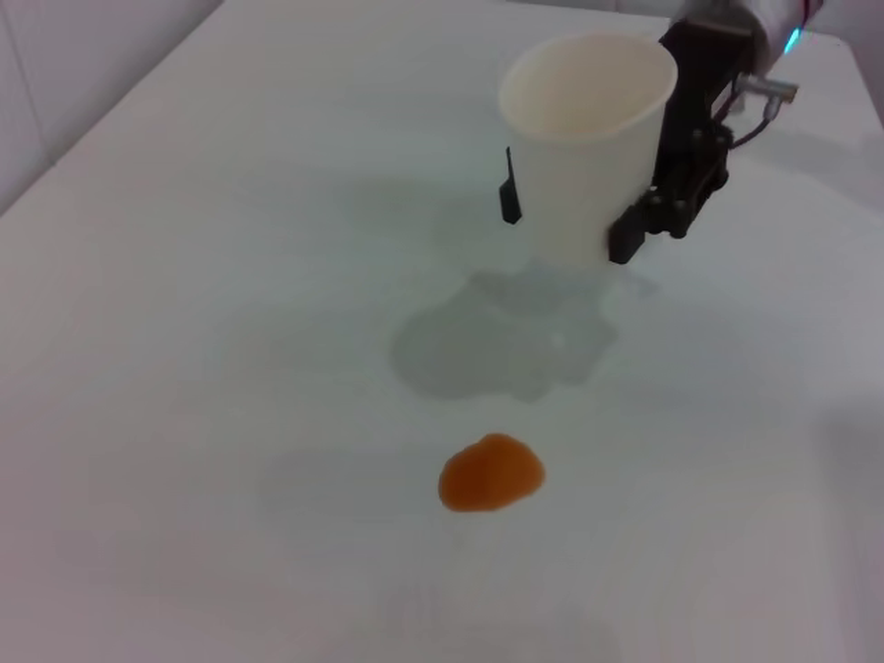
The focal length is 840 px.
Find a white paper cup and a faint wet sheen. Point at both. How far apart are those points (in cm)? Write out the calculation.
White paper cup: pixel (580, 154), depth: about 33.6 cm
Faint wet sheen: pixel (503, 346), depth: about 47.3 cm
Gap in the image plane: about 8.1 cm
Depth gap = 47.3 - 33.6 = 13.7 cm
Total distance = sqrt(gap in the image plane^2 + depth gap^2) = sqrt(8.1^2 + 13.7^2) = 15.9 cm
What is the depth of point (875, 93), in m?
0.838
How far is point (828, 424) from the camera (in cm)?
43.8
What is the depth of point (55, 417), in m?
0.421
